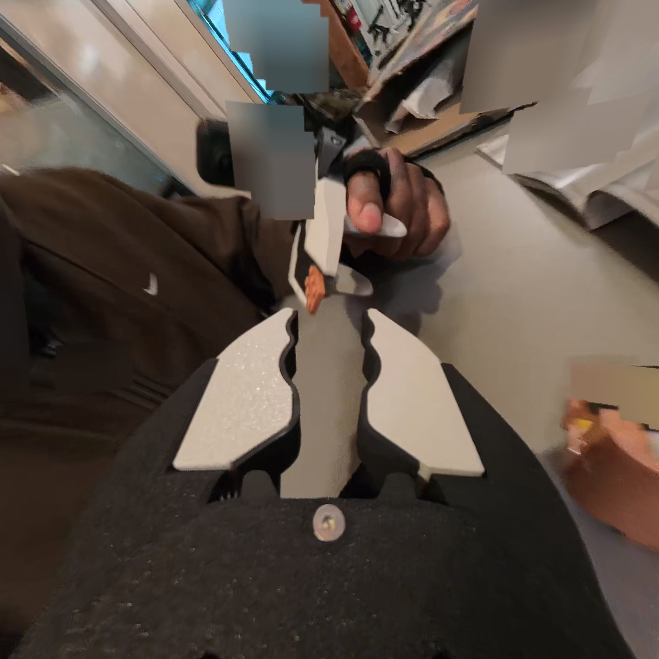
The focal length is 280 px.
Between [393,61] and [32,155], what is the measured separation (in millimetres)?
2615

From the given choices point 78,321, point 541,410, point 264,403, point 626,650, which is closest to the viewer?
point 626,650

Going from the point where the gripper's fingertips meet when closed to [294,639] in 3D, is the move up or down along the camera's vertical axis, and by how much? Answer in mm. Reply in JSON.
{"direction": "down", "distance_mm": 51}

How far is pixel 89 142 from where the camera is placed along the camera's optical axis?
1956 mm

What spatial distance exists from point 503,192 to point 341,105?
156.8 centimetres

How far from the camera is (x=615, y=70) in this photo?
0.230 meters

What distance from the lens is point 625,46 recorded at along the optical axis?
0.787ft

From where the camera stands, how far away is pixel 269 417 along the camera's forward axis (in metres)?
0.074

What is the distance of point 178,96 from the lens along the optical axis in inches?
99.13

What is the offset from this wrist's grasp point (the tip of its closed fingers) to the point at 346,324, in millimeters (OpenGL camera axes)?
(18, -4, -136)

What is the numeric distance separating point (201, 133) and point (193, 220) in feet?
0.684

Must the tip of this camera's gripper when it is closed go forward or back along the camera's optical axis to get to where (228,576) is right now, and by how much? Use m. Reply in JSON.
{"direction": "back", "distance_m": 0.101}

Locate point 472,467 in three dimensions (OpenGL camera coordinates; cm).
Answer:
(3.3, -3.2, -6.4)

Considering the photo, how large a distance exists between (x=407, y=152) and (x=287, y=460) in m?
0.417

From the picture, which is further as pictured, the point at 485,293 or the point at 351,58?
the point at 351,58

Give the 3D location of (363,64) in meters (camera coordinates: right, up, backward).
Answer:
(0.268, 2.103, -2.190)

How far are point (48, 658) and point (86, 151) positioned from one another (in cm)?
287.6

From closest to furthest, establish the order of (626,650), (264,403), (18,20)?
(626,650)
(264,403)
(18,20)

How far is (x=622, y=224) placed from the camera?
0.545 ft

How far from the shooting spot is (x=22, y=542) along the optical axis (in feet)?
0.577

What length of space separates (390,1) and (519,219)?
2600 millimetres

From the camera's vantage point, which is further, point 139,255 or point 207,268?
point 207,268

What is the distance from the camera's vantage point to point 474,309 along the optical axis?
0.198 metres

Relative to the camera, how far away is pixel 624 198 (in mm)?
132

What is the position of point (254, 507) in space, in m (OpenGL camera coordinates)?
(-0.014, -0.033, -0.052)

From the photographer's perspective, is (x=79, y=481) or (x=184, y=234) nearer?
(x=79, y=481)

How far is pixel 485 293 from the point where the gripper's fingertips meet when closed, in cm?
12.7
